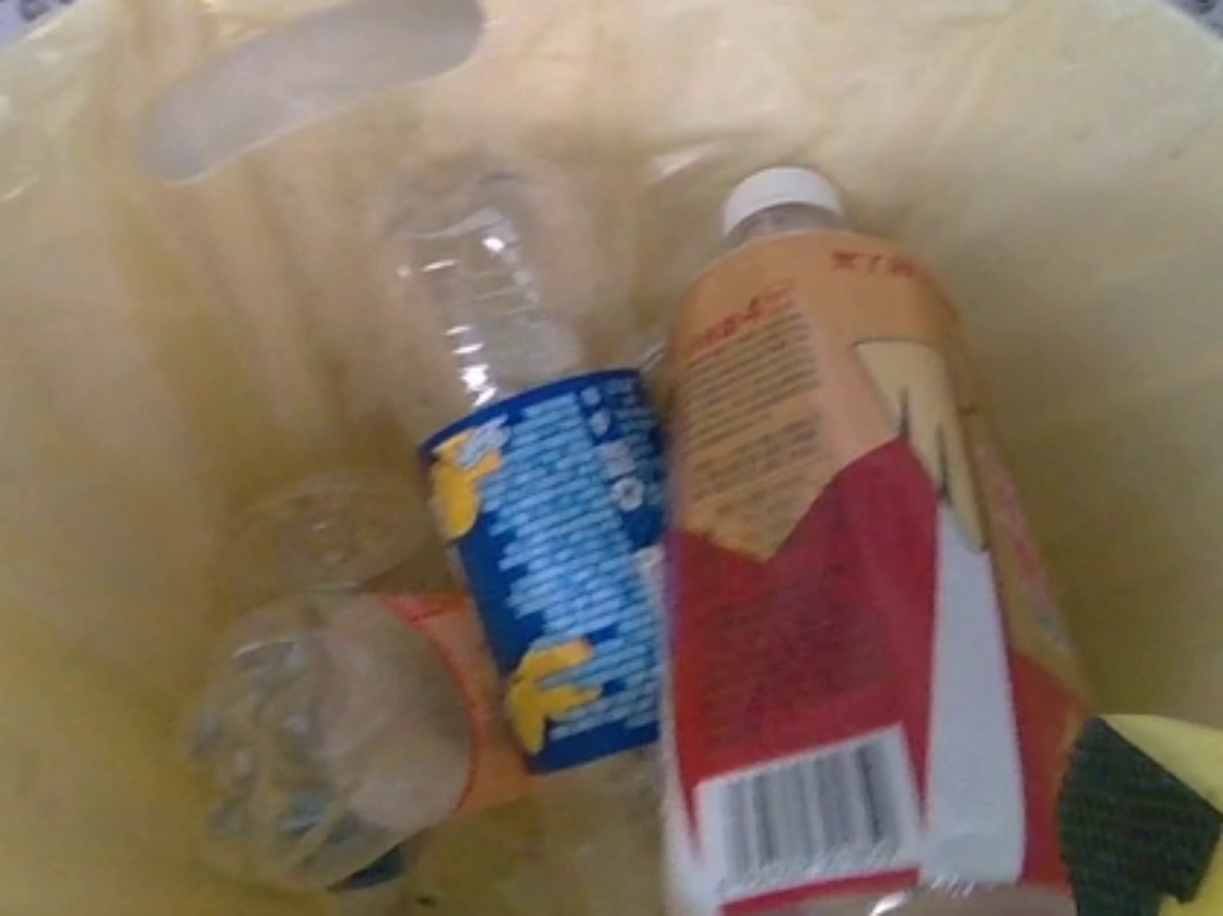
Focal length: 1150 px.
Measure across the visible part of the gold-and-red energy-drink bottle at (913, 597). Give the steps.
Actual size ≈ 6.3 cm
Edge pixels: (669, 607), (1048, 592)
Size in pixels = √((1048 - 669)² + (607 - 592)²) = 379 px
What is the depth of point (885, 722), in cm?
16.6
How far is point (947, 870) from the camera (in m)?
0.151
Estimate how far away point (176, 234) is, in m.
0.284
